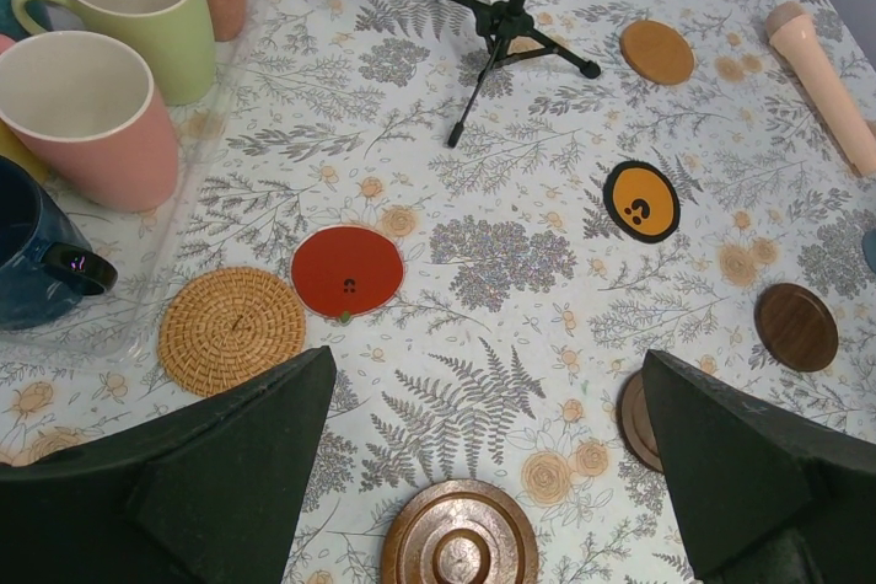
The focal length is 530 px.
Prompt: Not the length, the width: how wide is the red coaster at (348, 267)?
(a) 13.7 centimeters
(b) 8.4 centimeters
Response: (b) 8.4 centimeters

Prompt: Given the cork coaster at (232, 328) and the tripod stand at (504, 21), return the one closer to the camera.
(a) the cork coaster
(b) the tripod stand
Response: (a) the cork coaster

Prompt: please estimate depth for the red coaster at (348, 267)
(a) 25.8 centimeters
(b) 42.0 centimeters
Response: (b) 42.0 centimeters

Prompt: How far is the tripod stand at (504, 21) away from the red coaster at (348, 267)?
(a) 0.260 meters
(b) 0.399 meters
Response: (a) 0.260 meters

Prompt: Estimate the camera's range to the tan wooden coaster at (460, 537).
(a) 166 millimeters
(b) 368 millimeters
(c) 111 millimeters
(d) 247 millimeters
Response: (b) 368 millimeters

